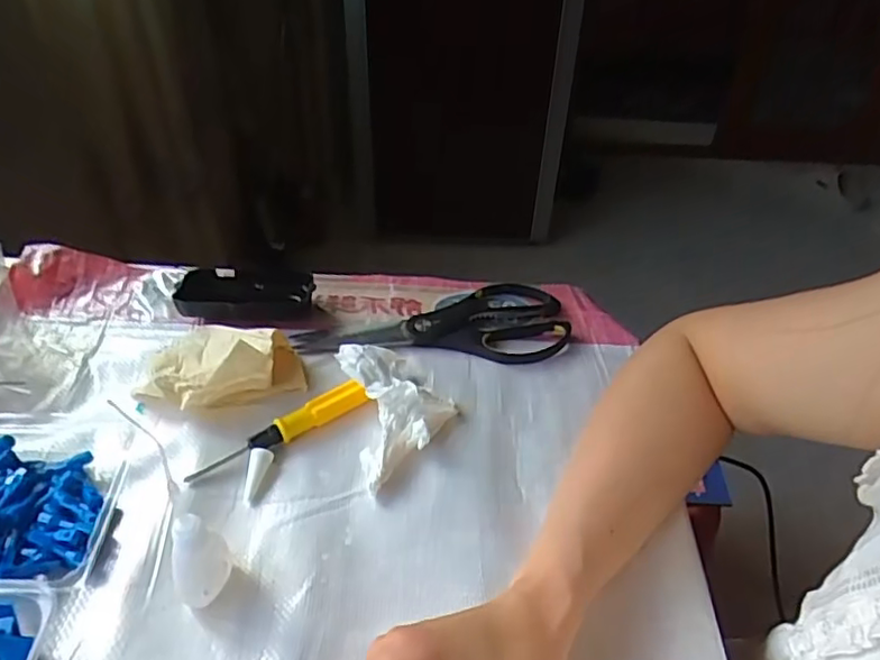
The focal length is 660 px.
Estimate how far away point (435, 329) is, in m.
0.547
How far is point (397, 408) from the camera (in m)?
0.447
